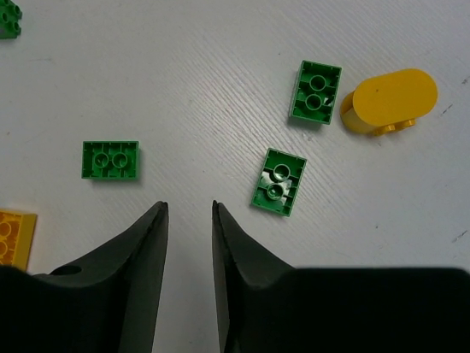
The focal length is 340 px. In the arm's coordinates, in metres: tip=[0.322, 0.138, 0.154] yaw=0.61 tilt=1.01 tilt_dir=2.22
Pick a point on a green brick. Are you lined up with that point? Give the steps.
Green brick: pixel (280, 177)
Spot straight below the gripper: (208, 213)
Error right in the picture ≈ 0.059 m
Error up in the picture ≈ 0.028 m
Picture right, in the arm's axes = (cos(yaw), sin(yaw)) = (cos(0.61), sin(0.61)) = (0.820, 0.573)
Picture up, in the arm's axes = (-sin(yaw), cos(yaw)) = (-0.573, 0.820)
Move = error right × picture right + error up × picture up = 0.059 × (0.820, 0.573) + 0.028 × (-0.573, 0.820) = (0.032, 0.057) m
New position = tip + move = (0.322, 0.138) + (0.032, 0.057) = (0.354, 0.195) m
Distance to move = √(0.032² + 0.057²) = 0.065 m
Lined up (within 0.02 m)? 0.065 ≥ 0.02, so no
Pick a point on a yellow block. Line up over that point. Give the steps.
Yellow block: pixel (10, 228)
Spot straight below the gripper: (208, 213)
Error right in the picture ≈ -0.166 m
Error up in the picture ≈ -0.014 m
Picture right, in the arm's axes = (cos(yaw), sin(yaw)) = (cos(0.61), sin(0.61)) = (0.820, 0.573)
Picture up, in the arm's axes = (-sin(yaw), cos(yaw)) = (-0.573, 0.820)
Move = error right × picture right + error up × picture up = -0.166 × (0.820, 0.573) + (-0.014) × (-0.573, 0.820) = (-0.128, -0.107) m
New position = tip + move = (0.322, 0.138) + (-0.128, -0.107) = (0.194, 0.031) m
Distance to move = √((-0.128)² + (-0.107)²) = 0.167 m
Lined up before moving (within 0.02 m)? 0.167 ≥ 0.02, so no
